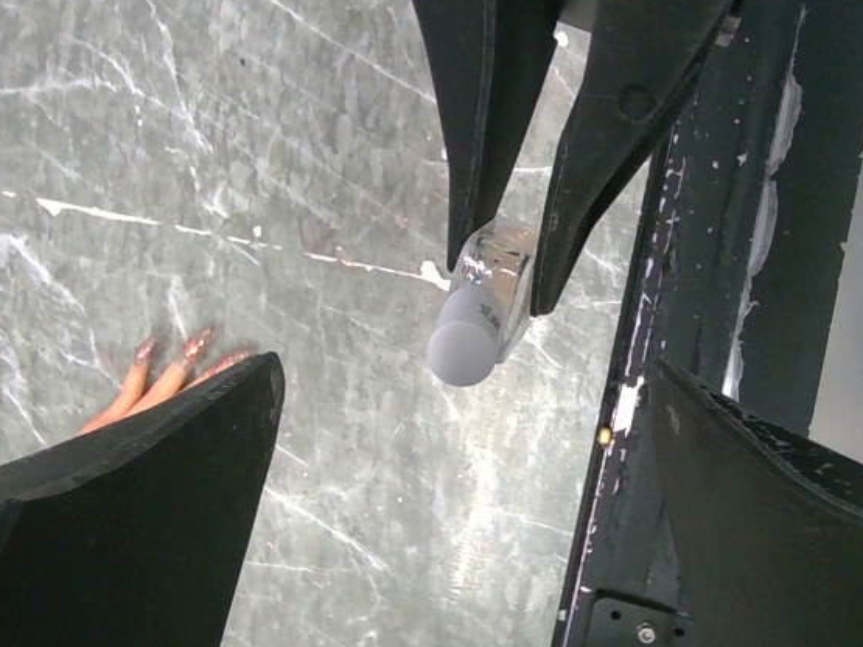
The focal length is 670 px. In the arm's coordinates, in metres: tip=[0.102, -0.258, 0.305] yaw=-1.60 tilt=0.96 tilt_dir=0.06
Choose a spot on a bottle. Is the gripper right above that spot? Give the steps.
Bottle: pixel (487, 305)
Going straight down, the gripper lands at: (465, 373)
Offset right in the picture ≈ 0.004 m
Offset up in the picture ≈ 0.015 m
Picture right, in the arm's axes = (cos(yaw), sin(yaw)) = (cos(-1.60), sin(-1.60)) = (-0.029, -1.000)
Picture up, in the arm's axes = (-sin(yaw), cos(yaw)) = (1.000, -0.029)
Move = offset right · picture right + offset up · picture up = 0.004 · (-0.029, -1.000) + 0.015 · (1.000, -0.029) = (0.015, -0.004) m
Goal = tip + move = (0.102, -0.258) + (0.015, -0.004) = (0.117, -0.262) m
Length of the move = √(0.015² + (-0.004)²) = 0.016 m
Lined up (within 0.02 m)? 0.016 < 0.02, so yes
